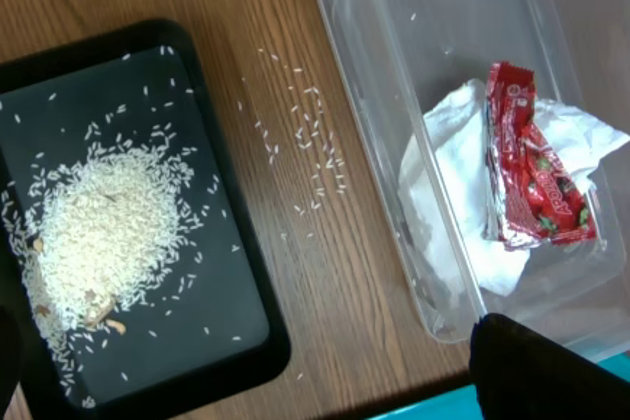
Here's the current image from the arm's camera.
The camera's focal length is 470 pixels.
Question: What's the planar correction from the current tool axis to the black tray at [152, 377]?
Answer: Left: 7.5 cm; down: 23.6 cm.

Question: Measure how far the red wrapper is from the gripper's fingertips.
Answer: 31.4 cm.

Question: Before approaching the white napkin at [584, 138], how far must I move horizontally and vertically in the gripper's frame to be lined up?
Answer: Right: 24.7 cm; down: 6.0 cm.

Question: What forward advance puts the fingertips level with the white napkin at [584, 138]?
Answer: 24.8 cm.

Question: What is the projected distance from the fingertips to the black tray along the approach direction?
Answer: 18.5 cm.

